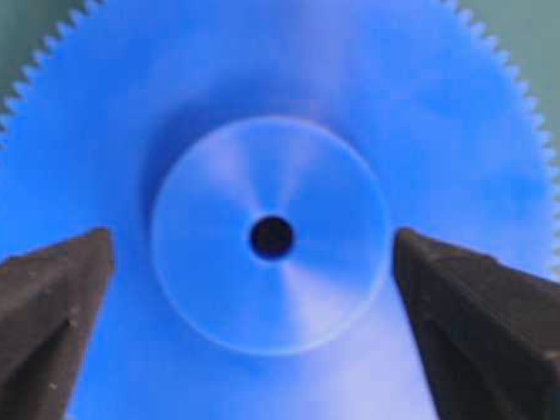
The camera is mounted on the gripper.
Query: How far from the camera would you say point x=151, y=125 is?
Result: 20.0 centimetres
Query: In this picture, how far from the camera is point x=545, y=232?
Result: 20.8 centimetres
Query: Point x=179, y=198 is how far from the camera?
Result: 19.4 centimetres
Query: Please report the distance between the lens and point x=496, y=89.
Result: 20.6 centimetres
Query: Depth reading at point x=107, y=291?
Result: 19.9 centimetres
Query: Could you work out the distance between point x=151, y=125 and point x=74, y=55?
Result: 2.6 centimetres
